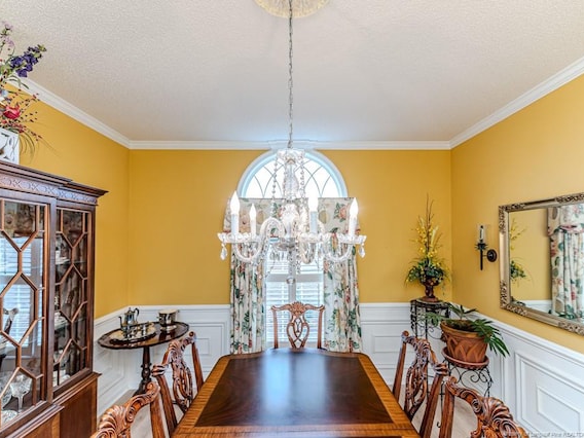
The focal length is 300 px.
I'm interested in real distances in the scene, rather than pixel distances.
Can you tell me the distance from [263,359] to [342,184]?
2.14 m

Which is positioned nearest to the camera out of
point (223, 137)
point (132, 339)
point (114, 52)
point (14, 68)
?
point (14, 68)

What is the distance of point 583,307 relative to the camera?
192 cm

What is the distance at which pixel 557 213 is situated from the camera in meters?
2.12

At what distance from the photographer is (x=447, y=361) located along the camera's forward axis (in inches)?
106

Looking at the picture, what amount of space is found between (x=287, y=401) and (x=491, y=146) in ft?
9.23

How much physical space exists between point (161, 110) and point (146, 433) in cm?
278

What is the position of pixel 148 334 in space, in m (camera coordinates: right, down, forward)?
(-1.35, 1.09, 2.74)

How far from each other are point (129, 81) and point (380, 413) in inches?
101

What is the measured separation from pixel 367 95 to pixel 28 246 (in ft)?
8.01

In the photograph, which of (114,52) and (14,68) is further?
(114,52)

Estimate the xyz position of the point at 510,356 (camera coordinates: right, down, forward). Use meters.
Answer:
(1.86, 1.17, 2.56)

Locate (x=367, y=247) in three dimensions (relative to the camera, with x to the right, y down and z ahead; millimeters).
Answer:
(883, 331, 3489)

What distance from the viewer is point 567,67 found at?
1.97 meters

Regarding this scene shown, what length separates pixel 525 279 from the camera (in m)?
2.41

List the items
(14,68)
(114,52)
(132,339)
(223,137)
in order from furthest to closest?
(223,137), (132,339), (114,52), (14,68)

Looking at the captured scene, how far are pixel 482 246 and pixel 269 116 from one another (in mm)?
2369

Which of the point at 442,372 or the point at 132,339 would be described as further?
the point at 132,339

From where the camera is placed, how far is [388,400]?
63.4 inches

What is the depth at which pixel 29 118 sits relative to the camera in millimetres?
2056

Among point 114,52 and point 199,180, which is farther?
point 199,180

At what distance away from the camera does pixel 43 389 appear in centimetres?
166

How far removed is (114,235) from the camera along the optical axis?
3.07m
